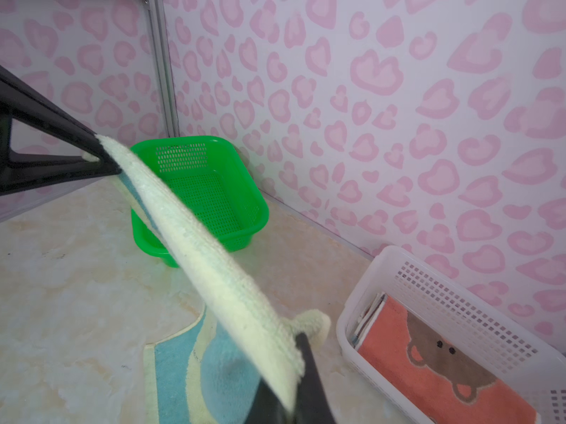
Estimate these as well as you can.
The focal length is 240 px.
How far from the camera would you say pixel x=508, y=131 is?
0.380 metres, roughly.
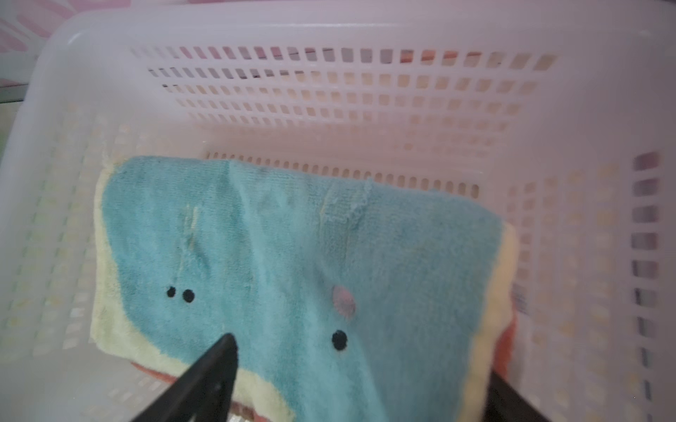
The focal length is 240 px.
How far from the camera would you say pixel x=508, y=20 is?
0.101 metres, roughly.
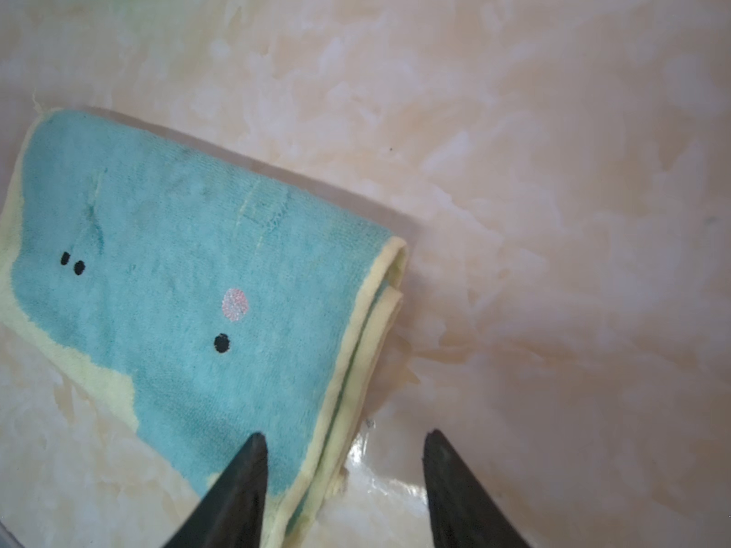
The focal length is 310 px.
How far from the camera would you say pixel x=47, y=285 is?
0.174 metres, roughly.
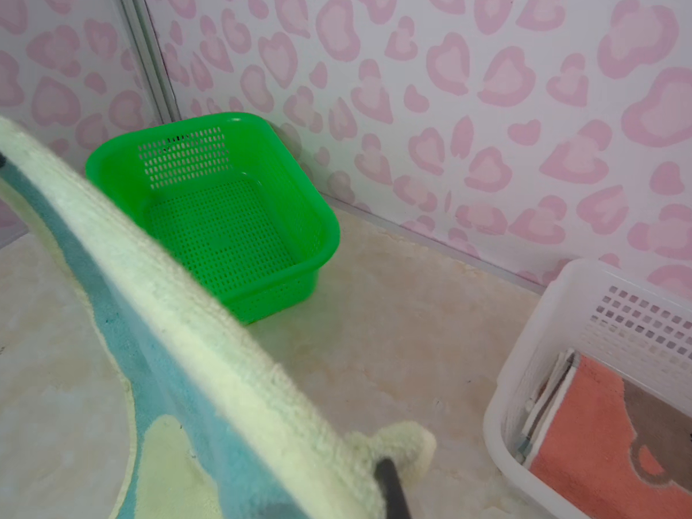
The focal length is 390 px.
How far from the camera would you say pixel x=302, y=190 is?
0.527 metres, roughly.
